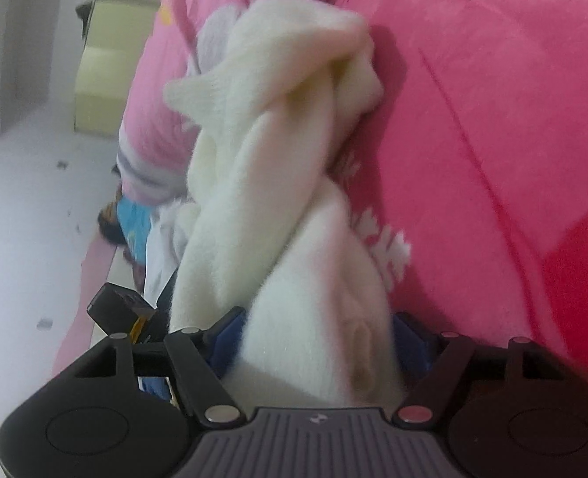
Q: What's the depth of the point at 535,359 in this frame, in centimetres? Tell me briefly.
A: 6.6 centimeters.
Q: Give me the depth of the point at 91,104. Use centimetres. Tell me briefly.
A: That's 199.5 centimeters.
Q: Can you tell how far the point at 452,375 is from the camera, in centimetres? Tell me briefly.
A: It's about 6.6 centimeters away.
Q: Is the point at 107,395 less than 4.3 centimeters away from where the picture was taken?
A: no
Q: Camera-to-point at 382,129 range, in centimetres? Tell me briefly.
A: Its depth is about 19.2 centimeters.
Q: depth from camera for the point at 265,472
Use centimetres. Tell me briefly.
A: Close to 4.3 centimeters.
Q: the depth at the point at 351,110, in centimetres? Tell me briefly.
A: Depth: 19.8 centimeters.
